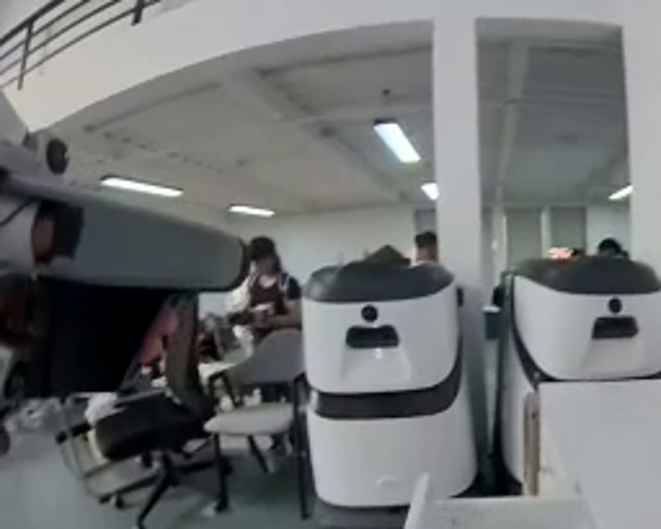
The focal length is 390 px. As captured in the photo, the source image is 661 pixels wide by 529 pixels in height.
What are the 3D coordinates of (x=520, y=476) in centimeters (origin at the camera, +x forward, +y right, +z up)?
(115.1, 63.5, -76.1)

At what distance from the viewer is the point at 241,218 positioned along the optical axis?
562.2 centimetres

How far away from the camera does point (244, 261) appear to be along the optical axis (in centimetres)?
18.9

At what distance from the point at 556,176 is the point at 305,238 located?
3.164 meters

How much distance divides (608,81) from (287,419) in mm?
3179

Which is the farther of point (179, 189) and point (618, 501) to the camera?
point (179, 189)

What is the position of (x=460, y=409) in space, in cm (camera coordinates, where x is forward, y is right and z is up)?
(126.2, 43.2, -50.4)

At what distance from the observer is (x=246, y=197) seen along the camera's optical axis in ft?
17.430

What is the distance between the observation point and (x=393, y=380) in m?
1.235

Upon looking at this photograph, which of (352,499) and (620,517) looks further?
(352,499)

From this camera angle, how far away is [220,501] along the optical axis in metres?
1.906

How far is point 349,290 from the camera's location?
4.207 feet

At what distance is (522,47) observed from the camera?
214.6 cm

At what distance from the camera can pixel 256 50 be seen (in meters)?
2.407

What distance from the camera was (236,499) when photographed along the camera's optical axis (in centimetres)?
196.5

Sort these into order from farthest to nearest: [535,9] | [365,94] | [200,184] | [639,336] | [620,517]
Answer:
[200,184] > [365,94] > [535,9] > [639,336] > [620,517]

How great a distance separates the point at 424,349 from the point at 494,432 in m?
0.652

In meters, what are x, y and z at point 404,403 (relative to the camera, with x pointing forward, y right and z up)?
(1.226, 0.219, -0.451)

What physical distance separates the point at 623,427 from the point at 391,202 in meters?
4.513

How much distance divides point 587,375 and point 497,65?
236.6 centimetres

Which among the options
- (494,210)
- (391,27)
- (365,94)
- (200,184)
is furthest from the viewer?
(200,184)

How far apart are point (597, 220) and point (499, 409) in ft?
12.234

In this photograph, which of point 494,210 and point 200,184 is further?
point 200,184
